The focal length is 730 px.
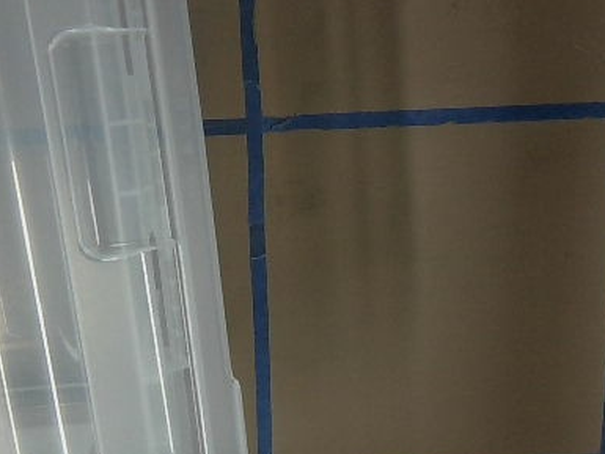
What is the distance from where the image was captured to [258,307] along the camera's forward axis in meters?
0.473

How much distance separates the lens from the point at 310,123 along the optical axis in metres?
0.457

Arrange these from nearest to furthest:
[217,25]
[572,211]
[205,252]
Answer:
[205,252]
[217,25]
[572,211]

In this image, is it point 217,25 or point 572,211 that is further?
point 572,211

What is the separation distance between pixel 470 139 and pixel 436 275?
0.089 m

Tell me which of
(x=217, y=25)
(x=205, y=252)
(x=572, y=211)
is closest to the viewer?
(x=205, y=252)

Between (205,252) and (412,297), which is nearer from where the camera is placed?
(205,252)

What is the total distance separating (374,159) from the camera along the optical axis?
0.464m

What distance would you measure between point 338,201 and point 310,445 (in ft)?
0.551

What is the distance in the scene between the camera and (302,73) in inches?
17.76

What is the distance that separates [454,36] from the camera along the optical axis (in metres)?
0.456

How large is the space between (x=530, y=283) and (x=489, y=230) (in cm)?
4.6

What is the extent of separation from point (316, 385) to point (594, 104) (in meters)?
0.250

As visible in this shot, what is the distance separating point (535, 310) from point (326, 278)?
140mm

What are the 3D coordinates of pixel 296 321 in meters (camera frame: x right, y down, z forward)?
(-0.004, 0.062, 0.477)

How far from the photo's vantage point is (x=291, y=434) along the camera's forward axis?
491 millimetres

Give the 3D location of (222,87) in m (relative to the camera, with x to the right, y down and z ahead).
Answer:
(-0.049, -0.085, 0.448)

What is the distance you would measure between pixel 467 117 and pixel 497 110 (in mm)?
19

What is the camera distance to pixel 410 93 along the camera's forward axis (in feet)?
1.505

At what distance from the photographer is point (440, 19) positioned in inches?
17.84

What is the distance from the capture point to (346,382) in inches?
19.20

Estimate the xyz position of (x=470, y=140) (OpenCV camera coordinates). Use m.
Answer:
(0.104, -0.053, 0.467)

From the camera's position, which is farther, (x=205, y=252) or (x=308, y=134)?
(x=308, y=134)
